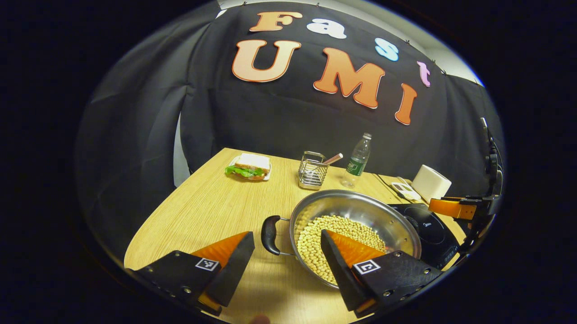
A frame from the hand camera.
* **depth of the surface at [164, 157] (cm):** 48.0
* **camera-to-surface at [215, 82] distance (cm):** 53.7
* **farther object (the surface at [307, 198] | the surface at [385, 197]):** surface at [385, 197]
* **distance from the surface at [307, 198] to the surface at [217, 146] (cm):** 63.4
